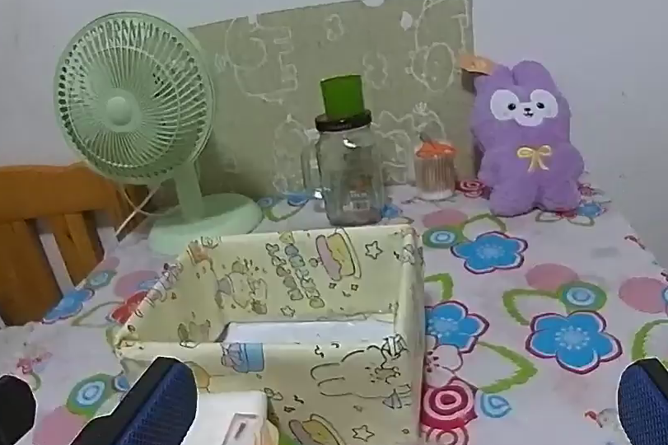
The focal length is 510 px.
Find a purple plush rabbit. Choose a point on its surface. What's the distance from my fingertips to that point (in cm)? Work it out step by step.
Where the fingertips would meet: at (411, 357), depth ≈ 12.9 cm
Purple plush rabbit: at (526, 140), depth ≈ 62.2 cm
Forward = object depth - fingertip depth = 62.2 - 12.9 = 49.3 cm
Right of the fingertips ≈ 14.9 cm
Down from the fingertips ≈ -13.4 cm
Straight-line distance = √(forward² + right² + down²) = √(49.3² + 14.9² + (-13.4)²) = 53.2 cm
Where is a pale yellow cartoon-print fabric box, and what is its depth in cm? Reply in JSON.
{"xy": [295, 379], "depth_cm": 28.4}
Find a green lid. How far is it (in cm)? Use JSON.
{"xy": [343, 97], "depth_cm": 60.2}
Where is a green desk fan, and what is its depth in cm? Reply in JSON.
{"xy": [138, 123], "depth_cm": 51.3}
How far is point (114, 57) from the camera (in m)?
0.482
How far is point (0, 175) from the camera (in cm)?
74.1
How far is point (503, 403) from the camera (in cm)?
34.4
